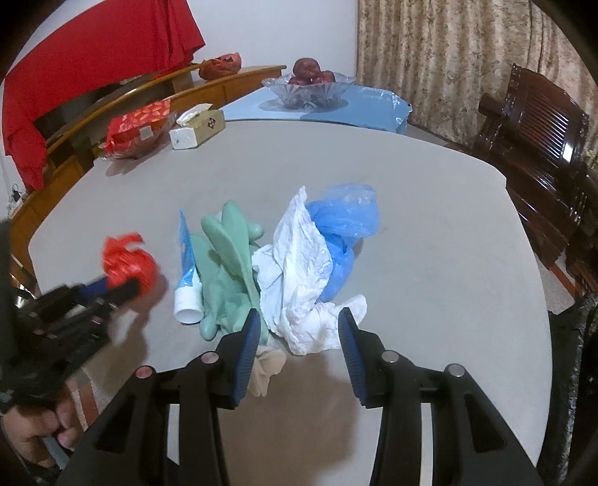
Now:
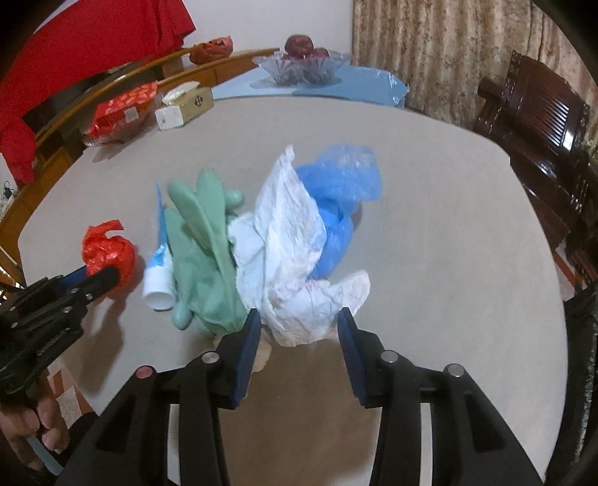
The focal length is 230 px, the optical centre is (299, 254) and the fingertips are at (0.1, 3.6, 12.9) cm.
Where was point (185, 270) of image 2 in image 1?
[214, 291]
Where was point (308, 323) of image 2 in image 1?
[317, 336]
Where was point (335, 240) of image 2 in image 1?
[339, 269]
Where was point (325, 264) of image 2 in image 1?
[331, 288]
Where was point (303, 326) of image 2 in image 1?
[313, 338]
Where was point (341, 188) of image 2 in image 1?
[345, 226]
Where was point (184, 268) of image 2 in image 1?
[213, 289]
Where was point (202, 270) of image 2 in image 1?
[229, 292]
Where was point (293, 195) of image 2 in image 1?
[306, 233]
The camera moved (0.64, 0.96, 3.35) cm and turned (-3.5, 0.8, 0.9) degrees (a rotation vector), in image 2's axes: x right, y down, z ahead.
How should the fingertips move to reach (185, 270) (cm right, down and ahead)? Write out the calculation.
Match in image 1: (214, 291)
Lens distortion: too large to triangulate
Depth by eye ≈ 14.1 cm
Right of the camera ≈ -7.7 cm
Down from the camera ≈ 1.1 cm
Offset = (right, down, depth) - fingertips = (-7.7, 1.1, 14.1) - (0.1, 3.6, 12.9) = (-7.8, -2.5, 1.2) cm
Would closing now pinch that exact spot? no
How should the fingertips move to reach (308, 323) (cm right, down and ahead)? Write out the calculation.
Match in image 1: (317, 336)
Lens distortion: small
Without the rotation = (317, 336) rotated by (3.5, -0.8, -0.9) degrees = (315, 320)
Parallax in x = 315 - 308 = 7 px, too small to triangulate
Depth by eye ≈ 12.2 cm
Right of the camera = (x - centre x) × depth / focal length = (308 - 299) × 12.2 / 230 = 0.5 cm
Down from the camera = (y - centre y) × depth / focal length = (323 - 254) × 12.2 / 230 = 3.7 cm
Offset = (right, down, depth) - fingertips = (0.5, 3.7, 12.2) - (0.1, 3.6, 12.9) = (0.4, 0.1, -0.7) cm
Would closing now pinch that exact spot? yes
